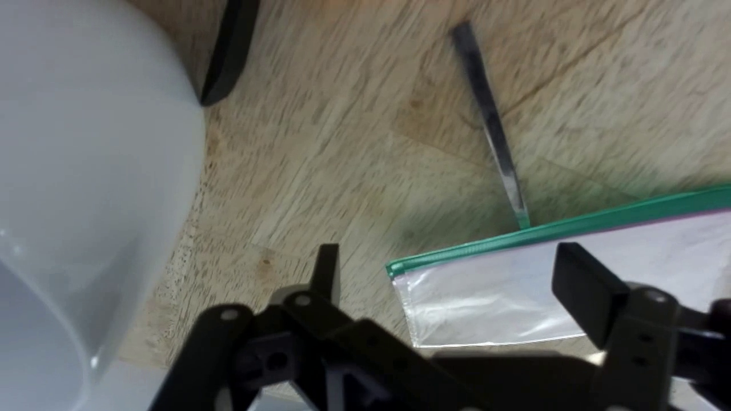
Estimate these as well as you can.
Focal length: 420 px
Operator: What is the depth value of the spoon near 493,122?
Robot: About 6.4 in
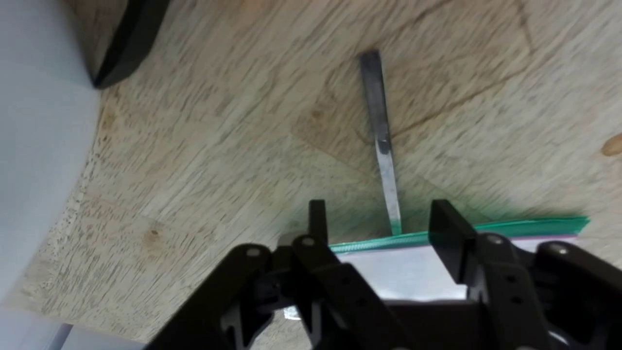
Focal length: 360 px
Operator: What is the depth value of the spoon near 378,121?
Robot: About 5.7 in
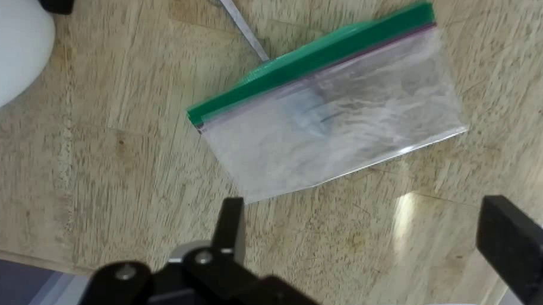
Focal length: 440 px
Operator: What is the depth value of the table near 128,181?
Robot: About 13.4 in
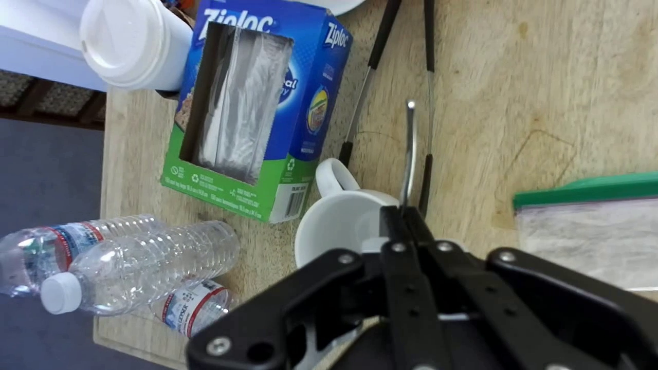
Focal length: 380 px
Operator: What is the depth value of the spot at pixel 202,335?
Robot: About 3.5 in
